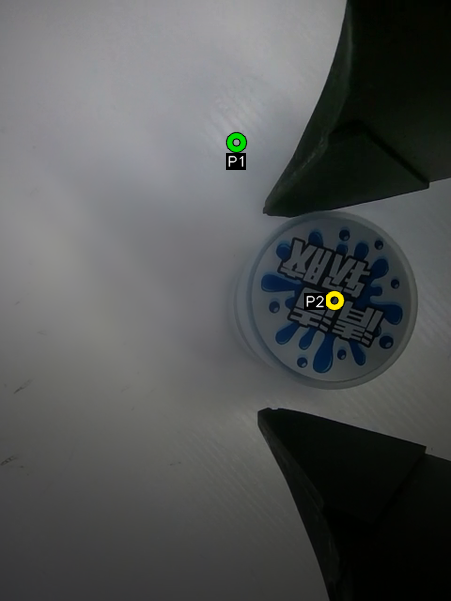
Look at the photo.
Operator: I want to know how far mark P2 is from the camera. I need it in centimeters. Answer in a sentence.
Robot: Mark P2 has a depth from the camera of 13.0 cm.
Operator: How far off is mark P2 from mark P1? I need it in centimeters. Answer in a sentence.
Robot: Mark P1 and mark P2 are 11.9 cm apart.
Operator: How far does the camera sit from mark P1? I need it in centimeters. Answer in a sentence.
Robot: From where the picture was taken, mark P1 is about 20.3 cm away.
